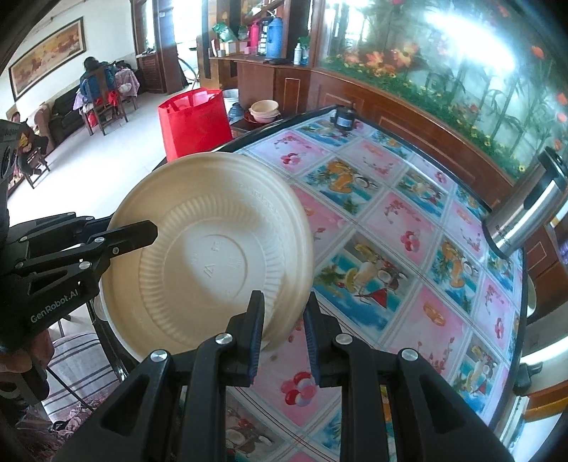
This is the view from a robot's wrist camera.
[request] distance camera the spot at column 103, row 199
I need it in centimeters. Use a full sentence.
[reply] The z-distance from the camera to the spot at column 103, row 199 is 133.4 cm.
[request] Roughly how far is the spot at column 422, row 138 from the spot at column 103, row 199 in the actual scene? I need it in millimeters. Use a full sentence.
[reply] Between the spot at column 422, row 138 and the spot at column 103, row 199, the distance is 2302 mm.
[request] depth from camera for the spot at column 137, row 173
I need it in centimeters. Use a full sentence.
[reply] The spot at column 137, row 173 appears at a camera distance of 150.4 cm.
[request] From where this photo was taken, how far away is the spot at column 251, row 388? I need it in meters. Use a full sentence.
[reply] The spot at column 251, row 388 is at a depth of 0.208 m.
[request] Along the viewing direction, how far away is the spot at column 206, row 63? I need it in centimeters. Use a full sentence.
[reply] From the lens, the spot at column 206, row 63 is about 153.3 cm away.
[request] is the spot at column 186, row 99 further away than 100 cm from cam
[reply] No.
